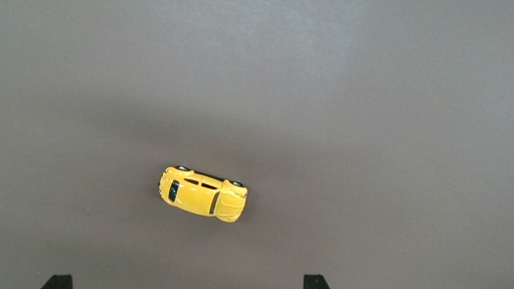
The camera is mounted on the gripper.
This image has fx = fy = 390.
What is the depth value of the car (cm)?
roughly 45 cm
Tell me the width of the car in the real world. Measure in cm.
roughly 5 cm
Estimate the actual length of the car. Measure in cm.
roughly 10 cm
